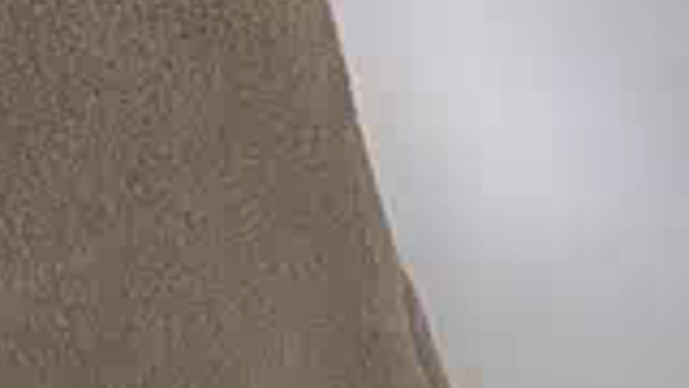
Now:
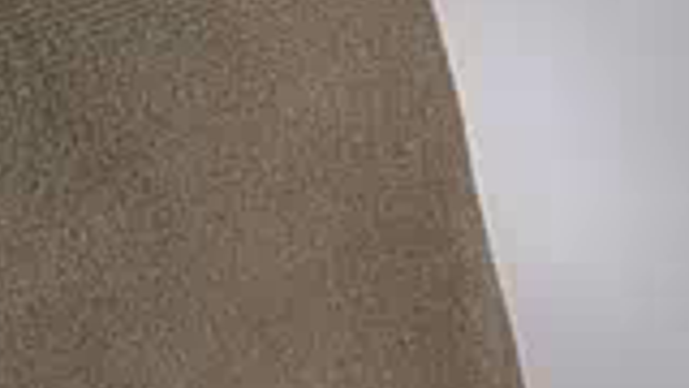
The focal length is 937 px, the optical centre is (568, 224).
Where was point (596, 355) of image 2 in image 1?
[548, 236]
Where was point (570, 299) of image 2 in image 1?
[516, 178]
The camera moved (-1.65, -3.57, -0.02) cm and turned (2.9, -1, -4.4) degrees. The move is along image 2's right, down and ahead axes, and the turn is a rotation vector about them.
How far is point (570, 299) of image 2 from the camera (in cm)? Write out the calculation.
Match in image 1: (516, 178)
Lens distortion: small
Corrected for the turn = (516, 178) rotated by (-2.9, 1, 4.4) degrees = (534, 222)
Parallax in y = 222 − 299 = -77 px
Pixels from centre = 222 − 224 = -2 px
Depth = (focal length × move down − pixels from centre × move ahead) ÷ parallax = (937 × (-3.57) − (-2) × (-0.02)) ÷ (-77) = (-3345.09 − 0.04) ÷ (-77) = -3345.13 ÷ (-77) = 43.4 cm
